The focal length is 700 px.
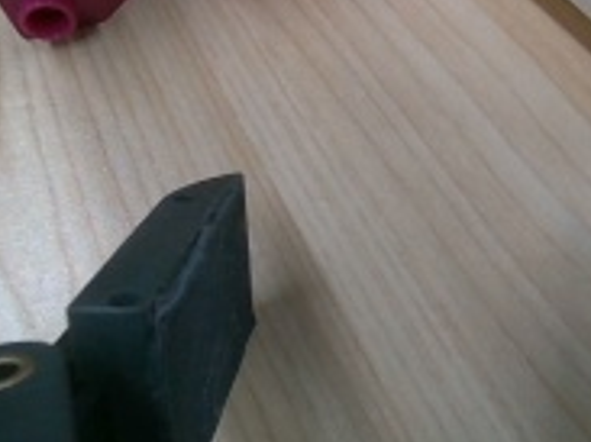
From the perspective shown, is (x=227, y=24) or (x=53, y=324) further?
(x=227, y=24)

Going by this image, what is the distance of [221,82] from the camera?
13.1cm

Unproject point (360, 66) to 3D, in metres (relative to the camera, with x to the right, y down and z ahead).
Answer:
(0.012, -0.029, 0.129)

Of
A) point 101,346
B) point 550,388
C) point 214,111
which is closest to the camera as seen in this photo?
point 101,346

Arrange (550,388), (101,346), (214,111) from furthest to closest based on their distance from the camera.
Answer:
(214,111)
(550,388)
(101,346)

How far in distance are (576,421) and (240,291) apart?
51 millimetres

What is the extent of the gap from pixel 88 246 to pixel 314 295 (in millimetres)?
38

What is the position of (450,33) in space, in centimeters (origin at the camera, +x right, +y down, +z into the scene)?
(3.0, -3.6, 13.0)

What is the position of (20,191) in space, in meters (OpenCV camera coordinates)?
(-0.045, -0.005, 0.125)

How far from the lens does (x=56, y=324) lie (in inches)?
4.46

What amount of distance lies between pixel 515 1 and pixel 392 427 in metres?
0.09

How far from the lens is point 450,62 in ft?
0.42

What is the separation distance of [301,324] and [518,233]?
0.04 metres

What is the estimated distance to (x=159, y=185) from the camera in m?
0.12

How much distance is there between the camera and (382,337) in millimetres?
106

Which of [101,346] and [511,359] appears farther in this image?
[511,359]

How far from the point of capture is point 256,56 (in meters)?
0.13

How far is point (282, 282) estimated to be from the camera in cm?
11.2

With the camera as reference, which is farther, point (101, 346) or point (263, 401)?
point (263, 401)

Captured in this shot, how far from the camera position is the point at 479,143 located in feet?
0.39

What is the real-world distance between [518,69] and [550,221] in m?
0.03

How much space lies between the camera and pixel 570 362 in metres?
0.10

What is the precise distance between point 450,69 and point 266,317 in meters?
0.06
